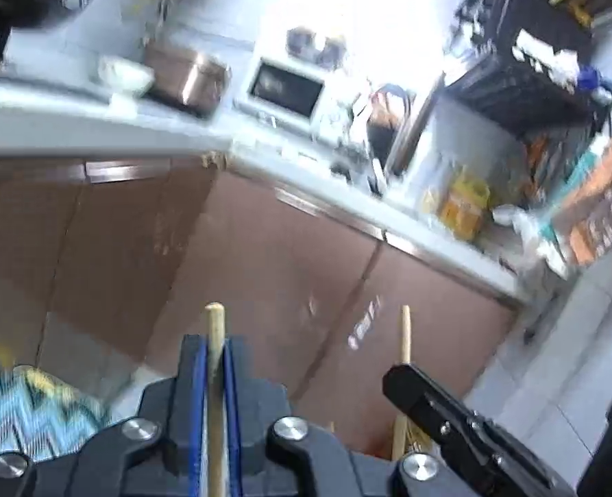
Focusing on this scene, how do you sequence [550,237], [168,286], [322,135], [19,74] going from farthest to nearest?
[322,135] → [168,286] → [550,237] → [19,74]

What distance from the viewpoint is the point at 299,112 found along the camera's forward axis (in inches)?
58.45

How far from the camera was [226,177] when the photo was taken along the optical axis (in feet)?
3.372

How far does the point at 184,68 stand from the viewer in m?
1.222

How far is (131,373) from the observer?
109.4cm

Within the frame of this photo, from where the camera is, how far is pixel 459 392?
3.641 ft

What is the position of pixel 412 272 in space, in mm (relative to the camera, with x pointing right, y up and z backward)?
(274, -61, -1048)

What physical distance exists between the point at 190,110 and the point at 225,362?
1.336 meters

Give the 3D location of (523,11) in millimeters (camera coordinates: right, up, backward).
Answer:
(678, 661, -974)

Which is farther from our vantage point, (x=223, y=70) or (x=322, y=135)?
(x=322, y=135)

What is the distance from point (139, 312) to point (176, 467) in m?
0.914

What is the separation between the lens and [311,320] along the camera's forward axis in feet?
3.579

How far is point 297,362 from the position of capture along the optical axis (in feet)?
3.674

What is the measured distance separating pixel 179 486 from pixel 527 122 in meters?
1.513

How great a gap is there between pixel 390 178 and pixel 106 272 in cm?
116.6

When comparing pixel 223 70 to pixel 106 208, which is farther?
pixel 223 70

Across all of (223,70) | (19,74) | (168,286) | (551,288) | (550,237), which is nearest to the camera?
(19,74)

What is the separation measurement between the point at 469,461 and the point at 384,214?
2.973 feet

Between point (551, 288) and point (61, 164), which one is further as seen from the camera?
point (551, 288)

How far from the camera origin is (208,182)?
100.4 cm

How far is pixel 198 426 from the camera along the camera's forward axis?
80mm

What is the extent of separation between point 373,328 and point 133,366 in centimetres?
67.5

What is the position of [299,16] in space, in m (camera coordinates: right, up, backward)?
(0.013, 0.868, -1.419)
